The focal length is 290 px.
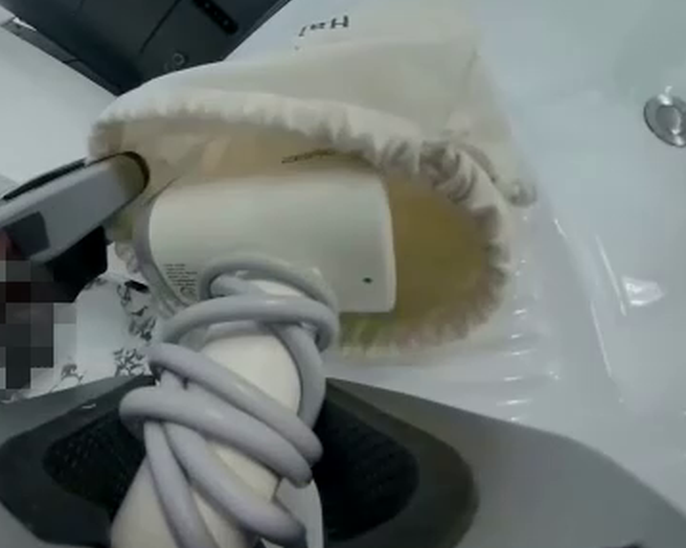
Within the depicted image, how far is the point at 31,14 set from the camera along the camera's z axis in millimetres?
170

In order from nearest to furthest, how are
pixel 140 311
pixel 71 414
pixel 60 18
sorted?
pixel 71 414 → pixel 60 18 → pixel 140 311

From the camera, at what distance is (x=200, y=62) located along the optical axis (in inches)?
14.53

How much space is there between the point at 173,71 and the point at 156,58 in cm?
4.0

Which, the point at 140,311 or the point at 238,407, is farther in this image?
the point at 140,311

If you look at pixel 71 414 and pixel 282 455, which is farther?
pixel 282 455

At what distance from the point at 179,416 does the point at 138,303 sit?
713mm

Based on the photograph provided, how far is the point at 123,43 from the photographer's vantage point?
11.53 inches

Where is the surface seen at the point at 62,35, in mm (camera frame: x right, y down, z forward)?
(-443, -417, 231)

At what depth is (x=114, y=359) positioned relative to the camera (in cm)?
52.4

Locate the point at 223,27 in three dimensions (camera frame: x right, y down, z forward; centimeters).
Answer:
(-15.7, -38.9, 33.1)

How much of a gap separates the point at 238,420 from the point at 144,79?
583 millimetres

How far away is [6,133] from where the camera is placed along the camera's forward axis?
0.17 m

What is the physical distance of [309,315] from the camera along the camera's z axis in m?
0.09

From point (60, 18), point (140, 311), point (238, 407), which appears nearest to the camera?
point (238, 407)

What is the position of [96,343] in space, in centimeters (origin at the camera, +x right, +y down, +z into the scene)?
(-53.3, 18.3, 49.1)

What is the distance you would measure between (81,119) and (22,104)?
97mm

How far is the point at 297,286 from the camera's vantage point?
99 mm

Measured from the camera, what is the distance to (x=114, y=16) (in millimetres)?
247

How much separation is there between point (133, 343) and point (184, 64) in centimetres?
64.2

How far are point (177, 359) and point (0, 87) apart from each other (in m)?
0.50

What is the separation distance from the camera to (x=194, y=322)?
79 millimetres

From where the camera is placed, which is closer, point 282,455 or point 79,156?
point 282,455
